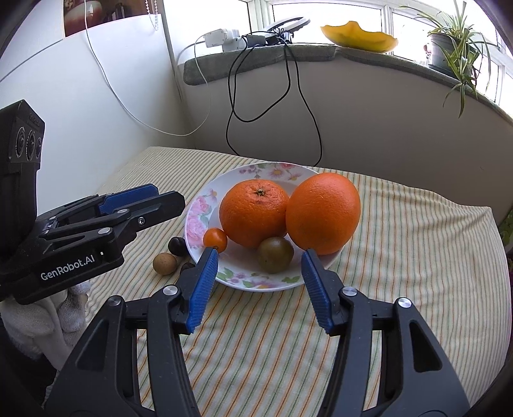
How wide is the green-brown fruit, so I know how far to open the claw?
Answer:
~3.1 centimeters
If you stretched a string from the floral plate seen at column 244, row 282 straight to the small orange kumquat seen at column 215, row 239, how long would it be?
Answer:
~4.8 centimeters
Compute the depth of the floral plate in camera coordinates.
Answer:
~15.4 centimeters
